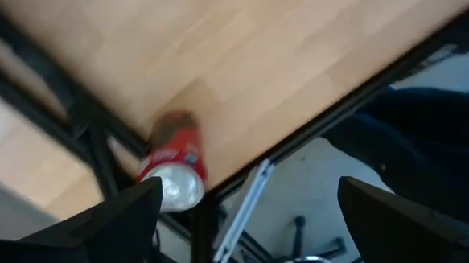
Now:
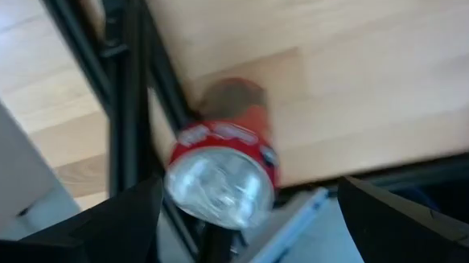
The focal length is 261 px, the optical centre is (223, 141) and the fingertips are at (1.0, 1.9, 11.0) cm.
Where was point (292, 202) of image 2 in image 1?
[248, 177]
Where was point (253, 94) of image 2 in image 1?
[179, 121]
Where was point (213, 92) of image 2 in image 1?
[156, 127]
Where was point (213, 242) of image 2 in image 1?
[199, 223]
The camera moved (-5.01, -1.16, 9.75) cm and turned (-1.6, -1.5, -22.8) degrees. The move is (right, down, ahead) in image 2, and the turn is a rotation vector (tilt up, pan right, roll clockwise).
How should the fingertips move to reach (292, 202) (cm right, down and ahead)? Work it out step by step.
Same point in image 1: (248, 177)
Lens distortion: small
Without the rotation = (248, 177) rotated by (1.6, 1.5, 22.8) degrees = (240, 178)
Shift in x = 240 - 292 = -52 px
Pixels from centre = 240 - 223 = 17 px
Depth = (focal length * move right - pixels from centre * move ahead) / shift = (261 * (-5.01) - 17 * 9.75) / (-52) = (-1307.61 - 165.75) / (-52) = -1473.36 / (-52) = 28.3 cm
Right of the camera = (x - centre x) * depth / focal length = (292 - 223) * 28.3 / 261 = 7.5 cm
Down from the camera = (y - centre y) * depth / focal length = (202 - 141) * 28.3 / 261 = 6.6 cm
From the fingertips = (right, down, depth) - fingertips = (7.5, 6.6, 28.3) - (1.0, 1.9, 11.0) = (6.5, 4.7, 17.3) cm
Between the fingers? no
